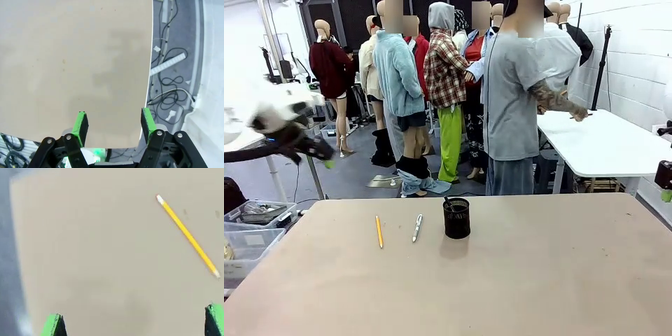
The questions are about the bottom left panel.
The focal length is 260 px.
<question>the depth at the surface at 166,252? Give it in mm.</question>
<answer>433</answer>
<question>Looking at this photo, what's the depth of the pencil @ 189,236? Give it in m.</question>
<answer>0.426</answer>
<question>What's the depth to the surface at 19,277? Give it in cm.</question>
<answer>141.8</answer>
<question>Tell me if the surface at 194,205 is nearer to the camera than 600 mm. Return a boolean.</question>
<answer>true</answer>
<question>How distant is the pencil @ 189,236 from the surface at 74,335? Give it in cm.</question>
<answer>26.3</answer>
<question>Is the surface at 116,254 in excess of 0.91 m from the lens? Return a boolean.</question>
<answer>false</answer>
